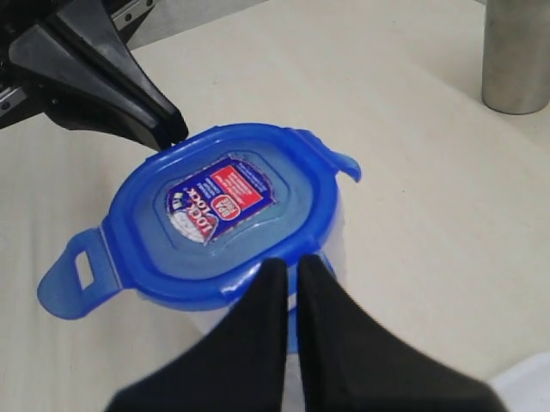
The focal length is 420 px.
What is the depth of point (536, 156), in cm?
37.8
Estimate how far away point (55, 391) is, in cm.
30.8
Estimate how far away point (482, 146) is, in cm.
39.9
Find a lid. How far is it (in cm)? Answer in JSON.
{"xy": [241, 195], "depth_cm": 14.9}
